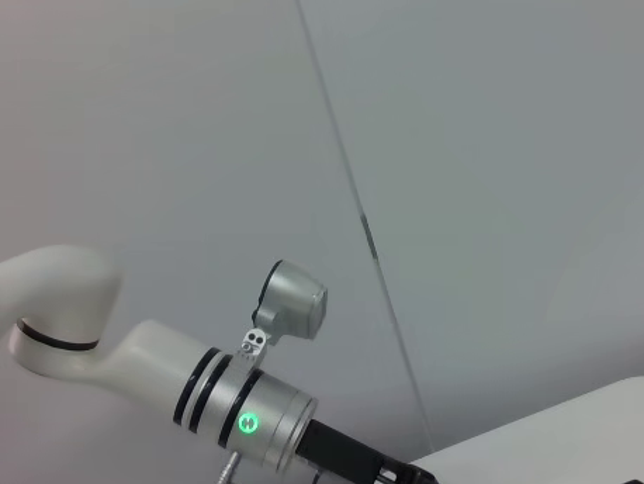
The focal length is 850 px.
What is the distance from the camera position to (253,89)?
0.793 m

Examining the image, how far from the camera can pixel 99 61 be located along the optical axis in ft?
2.525

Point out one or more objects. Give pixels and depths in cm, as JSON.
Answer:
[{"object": "grey wall", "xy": [497, 128], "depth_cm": 82.4}]

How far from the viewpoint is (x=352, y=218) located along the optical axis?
82.6 cm

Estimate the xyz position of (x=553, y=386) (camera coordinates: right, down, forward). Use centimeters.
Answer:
(23.9, 14.9, 87.6)

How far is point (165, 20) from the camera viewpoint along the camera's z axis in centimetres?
77.1

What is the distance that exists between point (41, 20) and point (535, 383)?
1.923ft

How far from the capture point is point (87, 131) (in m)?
0.779

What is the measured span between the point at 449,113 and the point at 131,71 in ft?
0.981

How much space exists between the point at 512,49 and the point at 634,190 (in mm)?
192

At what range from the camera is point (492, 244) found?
845 millimetres

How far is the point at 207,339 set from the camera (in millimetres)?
825

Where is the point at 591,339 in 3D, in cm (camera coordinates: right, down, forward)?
(27.7, 10.1, 87.3)

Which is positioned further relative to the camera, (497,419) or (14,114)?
(497,419)

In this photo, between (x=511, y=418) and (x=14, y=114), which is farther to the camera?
(x=511, y=418)

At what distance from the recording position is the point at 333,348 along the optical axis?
0.845m

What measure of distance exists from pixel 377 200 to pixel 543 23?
0.769 feet
